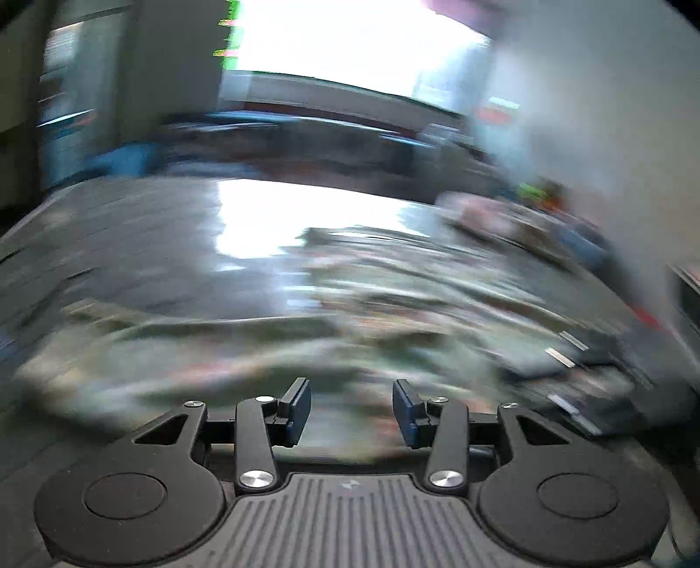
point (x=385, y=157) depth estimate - 1.94 m
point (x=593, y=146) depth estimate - 1.46 m
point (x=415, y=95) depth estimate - 2.52 m
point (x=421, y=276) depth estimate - 0.40 m
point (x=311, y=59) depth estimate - 2.13 m
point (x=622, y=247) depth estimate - 1.37 m
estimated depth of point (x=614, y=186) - 1.38 m
